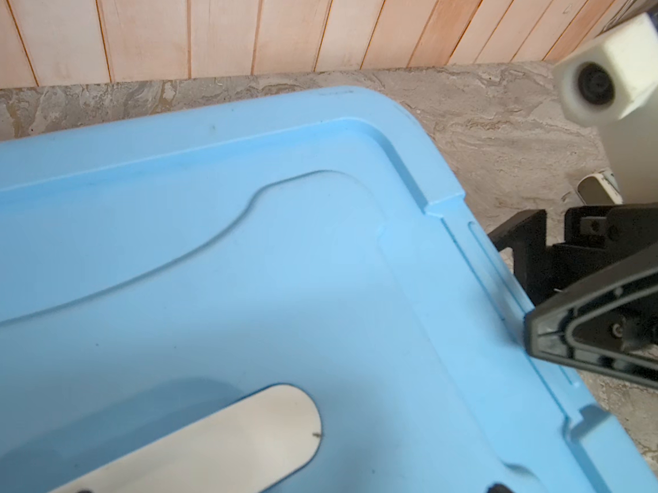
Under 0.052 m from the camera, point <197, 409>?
no

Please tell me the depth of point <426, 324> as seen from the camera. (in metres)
0.15 m.

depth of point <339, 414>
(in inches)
About 5 in from the camera.

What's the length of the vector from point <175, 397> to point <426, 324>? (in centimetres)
~9 cm

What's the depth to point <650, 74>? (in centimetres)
That's 17 cm.

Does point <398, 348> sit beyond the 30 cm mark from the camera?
no

